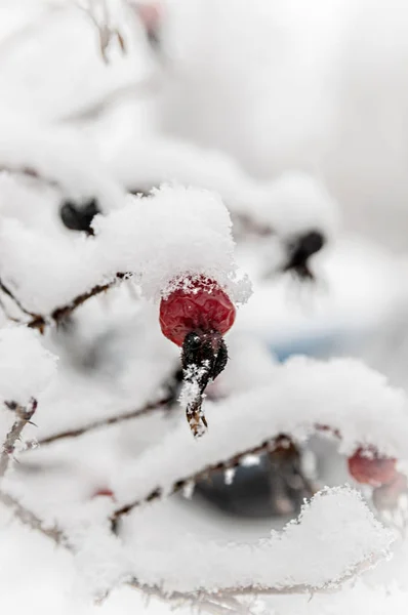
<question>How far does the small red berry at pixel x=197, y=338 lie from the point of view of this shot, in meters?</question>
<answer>Approximately 0.153 meters.</answer>
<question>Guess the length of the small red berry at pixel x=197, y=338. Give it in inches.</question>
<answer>Approximately 1.0 inches.</answer>
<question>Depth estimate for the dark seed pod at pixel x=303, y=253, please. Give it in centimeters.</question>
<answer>About 25.6 centimeters from the camera.</answer>
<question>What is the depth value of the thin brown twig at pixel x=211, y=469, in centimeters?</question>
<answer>18.7 centimeters, roughly.</answer>
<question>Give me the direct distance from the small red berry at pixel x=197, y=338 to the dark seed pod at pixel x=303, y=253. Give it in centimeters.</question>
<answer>Estimated: 10.9 centimeters.</answer>
